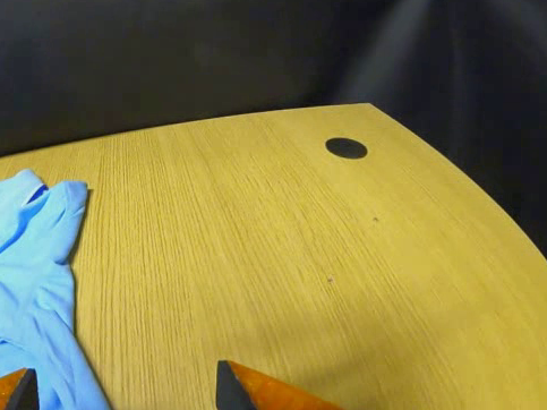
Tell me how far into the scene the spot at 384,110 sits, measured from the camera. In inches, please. Depth: 25.3 in.
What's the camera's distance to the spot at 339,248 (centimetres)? Approximately 32.1 cm.
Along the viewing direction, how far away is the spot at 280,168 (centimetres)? Close to 42.0 cm.
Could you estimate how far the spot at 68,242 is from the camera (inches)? Approximately 10.9 in.
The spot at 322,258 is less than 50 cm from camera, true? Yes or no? Yes
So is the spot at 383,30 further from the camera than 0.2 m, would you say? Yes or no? Yes
